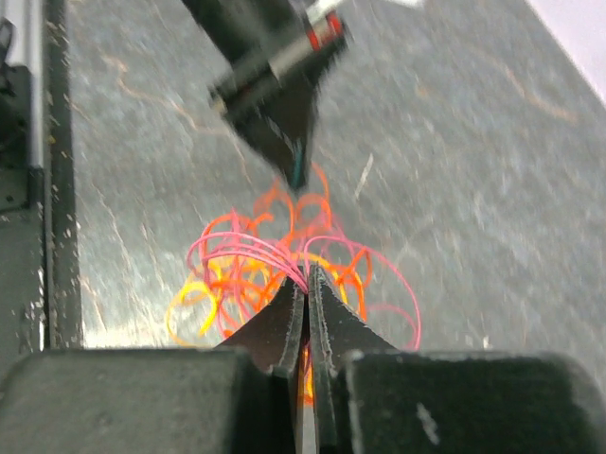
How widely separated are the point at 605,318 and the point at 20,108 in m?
0.69

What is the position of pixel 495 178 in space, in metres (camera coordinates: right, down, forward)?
(0.237, -0.060, 0.497)

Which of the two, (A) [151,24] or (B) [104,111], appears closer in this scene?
(B) [104,111]

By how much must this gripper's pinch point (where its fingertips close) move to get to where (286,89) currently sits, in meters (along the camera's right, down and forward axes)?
(-0.013, -0.108, 0.120)

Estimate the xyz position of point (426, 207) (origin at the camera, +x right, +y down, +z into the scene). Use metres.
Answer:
(0.142, -0.022, 0.468)

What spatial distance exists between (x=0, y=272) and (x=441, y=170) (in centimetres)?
47.9

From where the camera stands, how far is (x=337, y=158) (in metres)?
0.49

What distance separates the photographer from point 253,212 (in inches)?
17.52

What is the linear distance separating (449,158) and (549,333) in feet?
0.74

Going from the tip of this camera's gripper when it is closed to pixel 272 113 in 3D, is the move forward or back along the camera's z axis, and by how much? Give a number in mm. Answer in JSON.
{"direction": "forward", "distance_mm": 136}

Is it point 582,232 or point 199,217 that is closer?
point 199,217

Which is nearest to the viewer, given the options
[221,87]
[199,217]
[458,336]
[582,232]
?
[221,87]

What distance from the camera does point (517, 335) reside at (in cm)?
41.1

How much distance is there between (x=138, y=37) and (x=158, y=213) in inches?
10.64

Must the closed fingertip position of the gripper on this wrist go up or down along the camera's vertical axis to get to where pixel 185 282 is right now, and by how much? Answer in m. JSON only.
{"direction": "down", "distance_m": 0.037}

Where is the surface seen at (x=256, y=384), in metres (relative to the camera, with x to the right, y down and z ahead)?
(-0.005, 0.016, 0.041)

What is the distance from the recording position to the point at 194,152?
472mm

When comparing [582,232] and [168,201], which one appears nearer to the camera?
[168,201]

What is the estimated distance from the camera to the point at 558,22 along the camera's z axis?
625mm

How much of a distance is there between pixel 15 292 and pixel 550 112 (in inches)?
26.46

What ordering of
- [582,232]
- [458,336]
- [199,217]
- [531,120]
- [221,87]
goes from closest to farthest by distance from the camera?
[221,87] → [458,336] → [199,217] → [582,232] → [531,120]

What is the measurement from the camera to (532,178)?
502 mm

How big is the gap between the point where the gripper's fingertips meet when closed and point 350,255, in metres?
0.29

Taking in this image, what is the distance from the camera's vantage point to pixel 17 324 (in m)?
0.37

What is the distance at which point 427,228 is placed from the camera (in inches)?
17.97

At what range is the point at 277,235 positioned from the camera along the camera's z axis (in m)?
0.44

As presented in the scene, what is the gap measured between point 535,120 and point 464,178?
157 millimetres
